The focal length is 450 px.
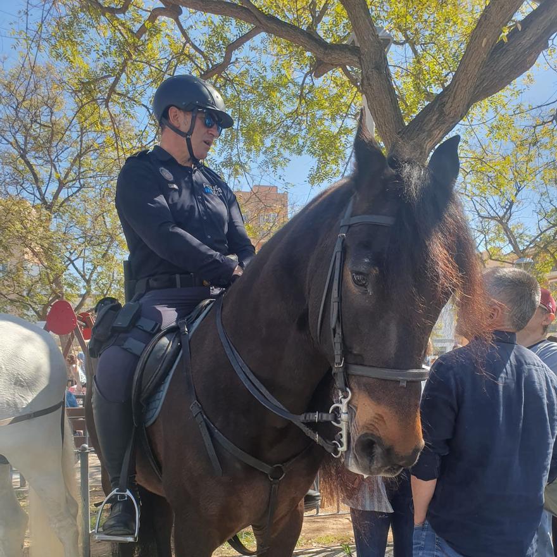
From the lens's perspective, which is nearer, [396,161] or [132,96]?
[396,161]

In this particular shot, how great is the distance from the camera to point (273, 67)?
899cm

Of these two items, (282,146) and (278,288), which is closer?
(278,288)

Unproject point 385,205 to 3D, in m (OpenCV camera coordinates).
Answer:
(0.41, -0.28, 1.71)

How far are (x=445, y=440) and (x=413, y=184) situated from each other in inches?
49.2

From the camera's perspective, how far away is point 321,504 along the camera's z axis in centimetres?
268

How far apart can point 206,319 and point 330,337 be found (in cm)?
92

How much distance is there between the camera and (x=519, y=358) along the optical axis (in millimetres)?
2238

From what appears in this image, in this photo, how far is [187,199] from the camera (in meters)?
2.71

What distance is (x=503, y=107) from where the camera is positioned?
27.7ft

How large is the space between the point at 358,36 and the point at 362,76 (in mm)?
475

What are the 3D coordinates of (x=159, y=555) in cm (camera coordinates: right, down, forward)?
(-76, 177, 290)

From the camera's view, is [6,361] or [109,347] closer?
[109,347]

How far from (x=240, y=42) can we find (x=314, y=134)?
6.85 ft

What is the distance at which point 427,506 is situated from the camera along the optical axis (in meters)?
2.22

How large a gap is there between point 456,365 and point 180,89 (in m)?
2.23

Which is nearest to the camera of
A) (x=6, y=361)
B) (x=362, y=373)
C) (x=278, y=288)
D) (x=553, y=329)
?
(x=362, y=373)

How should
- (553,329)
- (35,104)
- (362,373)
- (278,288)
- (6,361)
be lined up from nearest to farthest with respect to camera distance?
(362,373) < (278,288) < (6,361) < (35,104) < (553,329)

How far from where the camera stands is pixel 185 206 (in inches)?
106

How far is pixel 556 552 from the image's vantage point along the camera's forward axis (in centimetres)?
398

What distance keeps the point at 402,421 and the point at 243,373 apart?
82cm

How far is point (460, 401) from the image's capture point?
2137 millimetres

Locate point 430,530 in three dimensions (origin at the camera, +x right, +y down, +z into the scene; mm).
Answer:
(762, 1263, 2271)
